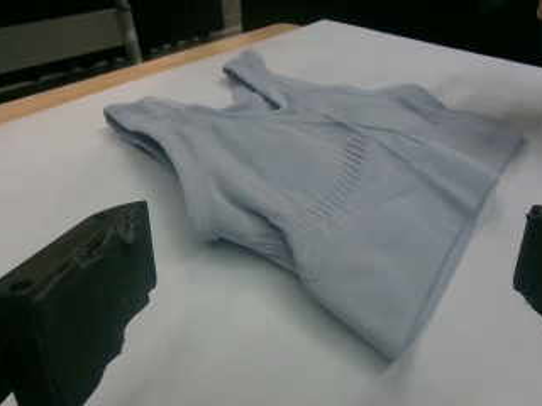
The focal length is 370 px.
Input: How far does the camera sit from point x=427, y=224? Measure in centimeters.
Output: 24.1 centimeters
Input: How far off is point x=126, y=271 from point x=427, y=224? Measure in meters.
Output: 0.211 meters
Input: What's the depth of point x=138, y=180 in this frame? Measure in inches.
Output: 11.9 inches
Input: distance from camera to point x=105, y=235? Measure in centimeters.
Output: 7.4 centimeters
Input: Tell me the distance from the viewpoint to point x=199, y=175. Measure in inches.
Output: 9.4 inches
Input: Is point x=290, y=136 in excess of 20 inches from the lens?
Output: No
